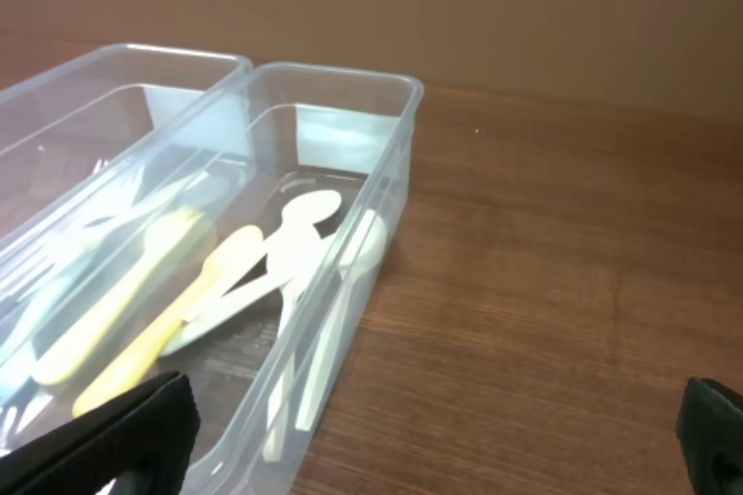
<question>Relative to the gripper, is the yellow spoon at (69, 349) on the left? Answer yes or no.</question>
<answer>yes</answer>
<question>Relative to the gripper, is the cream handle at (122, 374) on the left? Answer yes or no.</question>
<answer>yes</answer>
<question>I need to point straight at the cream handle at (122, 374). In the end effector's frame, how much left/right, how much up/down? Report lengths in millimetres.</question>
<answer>left by 163 millimetres, then down by 108 millimetres</answer>
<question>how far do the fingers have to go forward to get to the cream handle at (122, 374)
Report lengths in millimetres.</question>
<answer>about 125 millimetres</answer>
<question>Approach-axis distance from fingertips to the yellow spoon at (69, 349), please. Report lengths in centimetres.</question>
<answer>about 15 centimetres</answer>
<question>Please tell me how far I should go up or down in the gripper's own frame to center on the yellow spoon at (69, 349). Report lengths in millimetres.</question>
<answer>down by 114 millimetres</answer>
